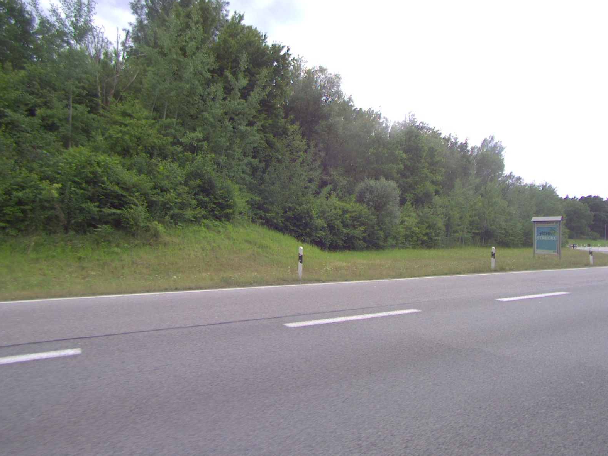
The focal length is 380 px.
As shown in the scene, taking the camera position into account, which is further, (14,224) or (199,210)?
(199,210)

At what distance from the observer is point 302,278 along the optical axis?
11.4 metres

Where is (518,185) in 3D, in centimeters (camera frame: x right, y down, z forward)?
(3490, -673, 6318)

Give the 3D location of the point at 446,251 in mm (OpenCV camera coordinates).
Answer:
(10578, 1728, 28714)

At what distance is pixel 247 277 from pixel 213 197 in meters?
7.96

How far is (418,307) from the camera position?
736 centimetres

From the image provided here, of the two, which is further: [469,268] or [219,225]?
[219,225]

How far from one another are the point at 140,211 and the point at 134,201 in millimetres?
798

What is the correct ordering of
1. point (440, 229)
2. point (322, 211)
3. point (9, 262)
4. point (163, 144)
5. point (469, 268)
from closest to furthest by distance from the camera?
point (9, 262), point (469, 268), point (163, 144), point (322, 211), point (440, 229)

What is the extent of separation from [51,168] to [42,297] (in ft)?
28.1

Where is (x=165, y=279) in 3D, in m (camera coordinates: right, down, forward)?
(-4.34, 1.55, 11.78)

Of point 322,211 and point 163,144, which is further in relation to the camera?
point 322,211

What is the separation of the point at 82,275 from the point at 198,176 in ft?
27.3

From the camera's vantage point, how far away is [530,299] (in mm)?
8751

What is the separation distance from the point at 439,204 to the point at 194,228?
3512 cm

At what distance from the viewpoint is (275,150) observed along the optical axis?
28.9m

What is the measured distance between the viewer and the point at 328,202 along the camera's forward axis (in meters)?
30.4

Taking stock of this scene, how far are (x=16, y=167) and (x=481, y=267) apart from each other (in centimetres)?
1815

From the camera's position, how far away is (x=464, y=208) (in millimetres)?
48210

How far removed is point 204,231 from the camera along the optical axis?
16216 mm

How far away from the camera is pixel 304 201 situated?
1054 inches

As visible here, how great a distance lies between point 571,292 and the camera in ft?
32.3

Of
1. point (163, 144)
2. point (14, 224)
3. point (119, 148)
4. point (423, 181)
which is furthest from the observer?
point (423, 181)
